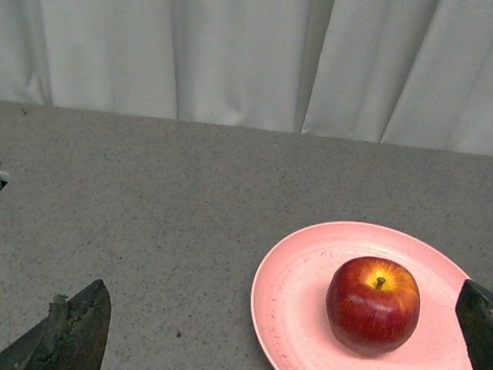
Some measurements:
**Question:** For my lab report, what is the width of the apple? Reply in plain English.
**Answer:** Around 74 mm, I'd say.

